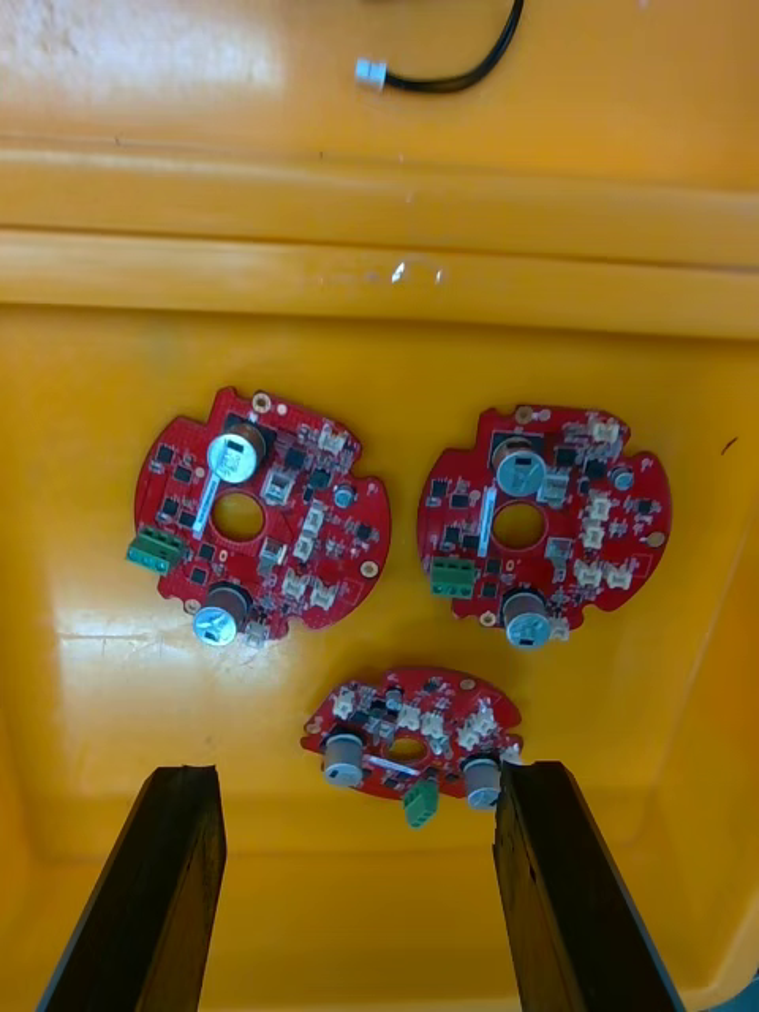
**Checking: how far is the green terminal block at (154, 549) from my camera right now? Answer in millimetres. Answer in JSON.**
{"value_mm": 216}

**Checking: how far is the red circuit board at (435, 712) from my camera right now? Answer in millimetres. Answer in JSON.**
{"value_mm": 255}

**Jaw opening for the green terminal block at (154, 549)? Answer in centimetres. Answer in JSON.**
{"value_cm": 1.7}

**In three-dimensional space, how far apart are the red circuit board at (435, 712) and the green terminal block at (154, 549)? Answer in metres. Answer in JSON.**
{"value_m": 0.131}

